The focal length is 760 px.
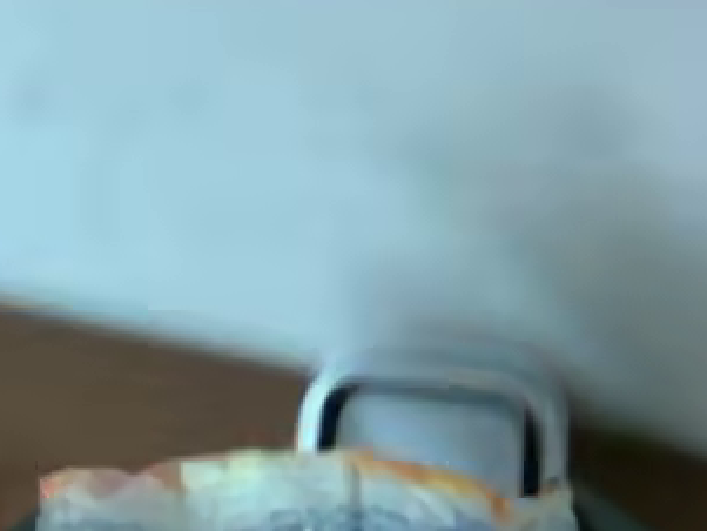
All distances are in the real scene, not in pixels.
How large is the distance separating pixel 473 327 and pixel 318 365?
0.281 ft

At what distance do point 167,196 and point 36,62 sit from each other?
6.8cm

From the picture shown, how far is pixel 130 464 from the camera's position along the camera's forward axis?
0.333 metres

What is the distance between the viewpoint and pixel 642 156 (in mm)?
219

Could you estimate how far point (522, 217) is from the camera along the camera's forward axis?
0.818 ft

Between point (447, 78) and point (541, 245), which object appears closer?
point (447, 78)

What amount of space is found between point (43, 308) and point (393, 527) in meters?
0.354

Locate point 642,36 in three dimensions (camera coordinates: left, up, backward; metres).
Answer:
(-0.071, 0.057, -0.196)

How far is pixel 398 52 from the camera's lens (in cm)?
21.8

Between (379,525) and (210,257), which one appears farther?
(210,257)

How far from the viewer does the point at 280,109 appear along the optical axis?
244 millimetres

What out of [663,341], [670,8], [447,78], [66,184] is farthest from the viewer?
[66,184]

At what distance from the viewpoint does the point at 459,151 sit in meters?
0.237

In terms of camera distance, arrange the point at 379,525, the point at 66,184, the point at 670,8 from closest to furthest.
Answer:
1. the point at 379,525
2. the point at 670,8
3. the point at 66,184

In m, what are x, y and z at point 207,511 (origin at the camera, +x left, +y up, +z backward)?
(0.016, -0.027, -0.081)

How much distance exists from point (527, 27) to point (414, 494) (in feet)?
0.495

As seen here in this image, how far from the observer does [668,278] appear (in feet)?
0.820

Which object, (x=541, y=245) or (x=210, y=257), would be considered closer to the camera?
(x=541, y=245)

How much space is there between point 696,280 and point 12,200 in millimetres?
274

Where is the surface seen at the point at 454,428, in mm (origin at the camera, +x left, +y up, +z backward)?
(-32, -53, -247)

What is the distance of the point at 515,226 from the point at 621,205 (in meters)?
0.033

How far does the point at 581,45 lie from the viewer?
7.94 inches

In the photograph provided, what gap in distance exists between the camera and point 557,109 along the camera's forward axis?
216 mm
